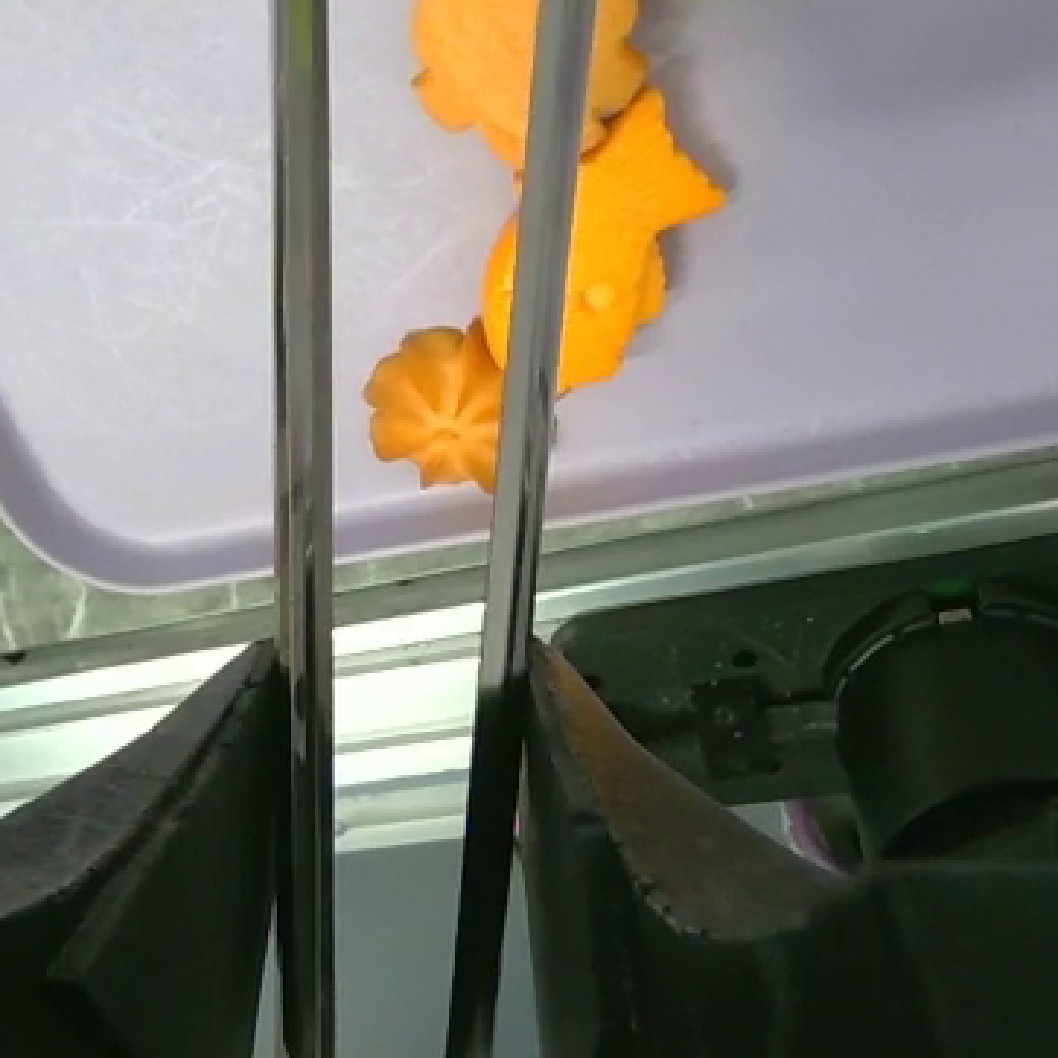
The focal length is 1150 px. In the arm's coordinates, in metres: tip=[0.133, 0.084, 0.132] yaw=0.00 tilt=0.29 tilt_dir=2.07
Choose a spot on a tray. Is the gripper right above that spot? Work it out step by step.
Tray: pixel (1024, 123)
Going straight down, the gripper lands at: (496, 317)
Offset right in the image ≈ 0.098 m
Offset up in the image ≈ 0.037 m
Image right, in the arm's axes = (cos(yaw), sin(yaw)) = (cos(0.00), sin(0.00)) = (1.000, 0.000)
Image up, in the arm's axes = (-sin(yaw), cos(yaw)) = (0.000, 1.000)
Move = offset right × image right + offset up × image up = 0.098 × (1.000, 0.000) + 0.037 × (0.000, 1.000) = (0.098, 0.037) m
New position = tip + move = (0.133, 0.084) + (0.098, 0.037) = (0.231, 0.121) m
Length of the move = √(0.098² + 0.037²) = 0.105 m
Lined up (within 0.02 m)? 0.105 ≥ 0.02, so no
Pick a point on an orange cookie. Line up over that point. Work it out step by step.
Orange cookie: pixel (435, 389)
Going straight down, the gripper lands at: (496, 317)
Offset right in the image ≈ -0.014 m
Offset up in the image ≈ -0.022 m
Image right, in the arm's axes = (cos(yaw), sin(yaw)) = (cos(0.00), sin(0.00)) = (1.000, 0.000)
Image up, in the arm's axes = (-sin(yaw), cos(yaw)) = (0.000, 1.000)
Move = offset right × image right + offset up × image up = -0.014 × (1.000, 0.000) + (-0.022) × (0.000, 1.000) = (-0.014, -0.022) m
New position = tip + move = (0.133, 0.084) + (-0.014, -0.022) = (0.119, 0.062) m
Length of the move = √((-0.014)² + (-0.022)²) = 0.026 m
Lined up before moving (within 0.02 m)? 0.026 ≥ 0.02, so no
